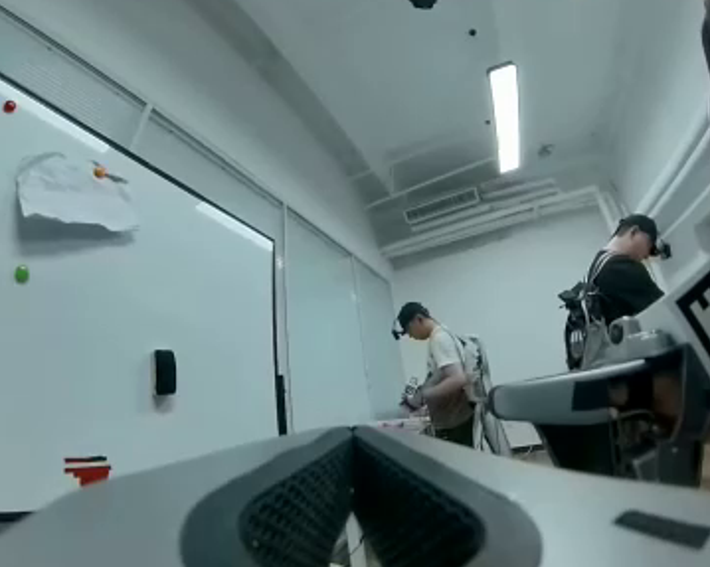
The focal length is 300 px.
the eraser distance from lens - 0.59 m
